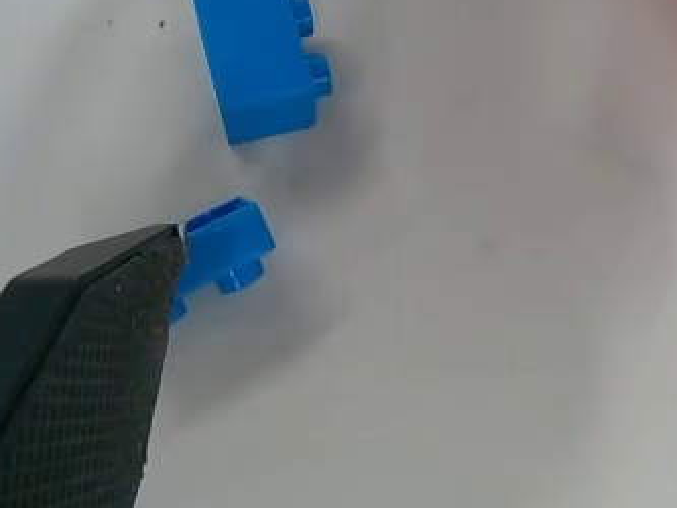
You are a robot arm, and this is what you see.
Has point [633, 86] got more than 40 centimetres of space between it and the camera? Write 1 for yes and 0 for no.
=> 0
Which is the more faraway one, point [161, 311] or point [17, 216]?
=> point [17, 216]
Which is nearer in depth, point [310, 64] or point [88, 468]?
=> point [88, 468]
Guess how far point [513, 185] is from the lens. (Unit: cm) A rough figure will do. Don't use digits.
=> seventeen centimetres
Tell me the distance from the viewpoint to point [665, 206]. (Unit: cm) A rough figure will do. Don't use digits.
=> seventeen centimetres
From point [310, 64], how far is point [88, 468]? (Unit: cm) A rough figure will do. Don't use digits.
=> eleven centimetres
